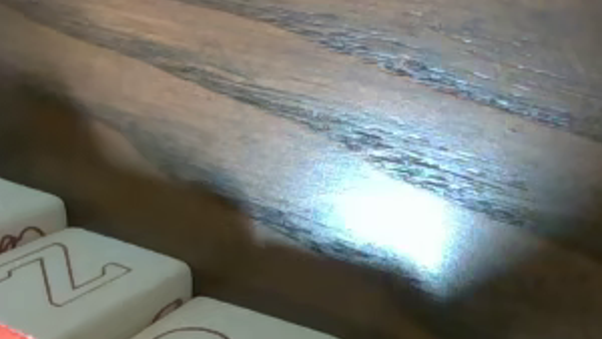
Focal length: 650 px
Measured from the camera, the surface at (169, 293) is 11 centimeters away.
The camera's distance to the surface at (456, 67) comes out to 8 centimeters.
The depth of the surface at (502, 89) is 8 centimeters.
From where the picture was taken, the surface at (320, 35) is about 9 centimeters away.
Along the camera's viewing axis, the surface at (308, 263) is 10 centimeters out.
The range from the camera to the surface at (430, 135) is 8 centimeters.
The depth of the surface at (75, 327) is 9 centimeters.
